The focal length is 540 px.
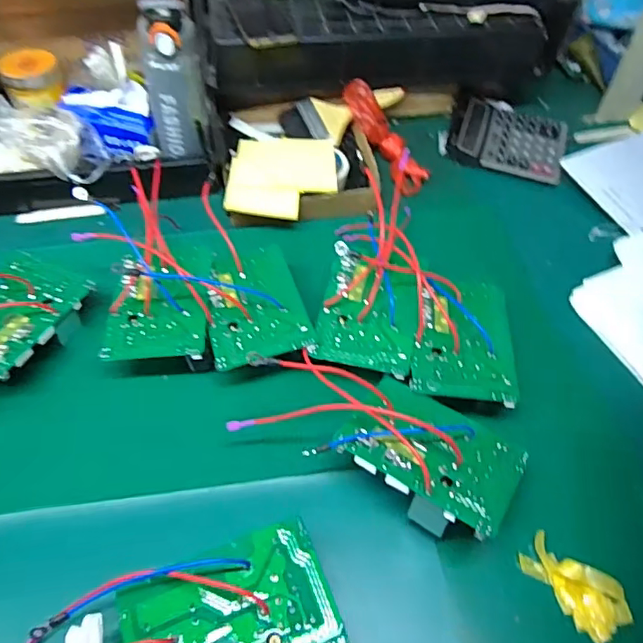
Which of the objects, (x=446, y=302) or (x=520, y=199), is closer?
(x=446, y=302)

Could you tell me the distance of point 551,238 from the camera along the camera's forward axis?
752mm

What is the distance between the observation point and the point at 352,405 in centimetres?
50.8

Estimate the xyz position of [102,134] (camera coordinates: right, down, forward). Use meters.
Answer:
(-0.299, -0.256, 0.737)

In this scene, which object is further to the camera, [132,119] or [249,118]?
[249,118]

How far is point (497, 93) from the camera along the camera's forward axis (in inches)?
39.95

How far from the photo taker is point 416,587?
49.2 centimetres

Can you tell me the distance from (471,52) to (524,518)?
0.72m

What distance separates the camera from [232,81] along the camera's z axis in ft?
3.00

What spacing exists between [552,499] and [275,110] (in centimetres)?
69.4

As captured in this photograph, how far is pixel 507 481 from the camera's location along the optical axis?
49.0 centimetres

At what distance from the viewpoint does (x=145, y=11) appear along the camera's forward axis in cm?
63.9

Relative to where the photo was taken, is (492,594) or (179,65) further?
(179,65)

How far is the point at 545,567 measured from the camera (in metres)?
0.50

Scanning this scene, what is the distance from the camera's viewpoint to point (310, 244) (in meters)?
0.69

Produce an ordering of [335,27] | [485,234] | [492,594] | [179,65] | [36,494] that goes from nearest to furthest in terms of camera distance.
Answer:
1. [492,594]
2. [36,494]
3. [179,65]
4. [485,234]
5. [335,27]

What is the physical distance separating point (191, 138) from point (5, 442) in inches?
17.73

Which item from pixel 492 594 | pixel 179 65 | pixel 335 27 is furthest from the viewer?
pixel 335 27

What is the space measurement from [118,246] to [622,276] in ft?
2.10

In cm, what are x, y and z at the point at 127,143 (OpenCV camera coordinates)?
(-27.2, -24.9, 75.8)

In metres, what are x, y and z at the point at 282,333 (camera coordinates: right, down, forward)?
(-0.043, 0.013, 0.589)

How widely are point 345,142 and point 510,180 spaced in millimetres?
271

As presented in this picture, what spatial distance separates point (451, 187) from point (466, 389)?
0.39 meters
